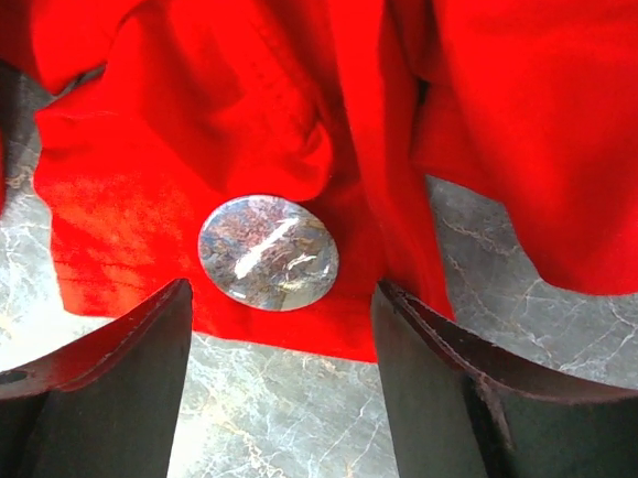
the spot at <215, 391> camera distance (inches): 7
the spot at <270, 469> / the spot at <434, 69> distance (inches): 6
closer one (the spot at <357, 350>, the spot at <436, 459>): spot at <436, 459>
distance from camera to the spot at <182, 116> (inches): 5
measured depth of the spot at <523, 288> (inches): 6
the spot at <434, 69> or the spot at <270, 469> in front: spot at <434, 69>
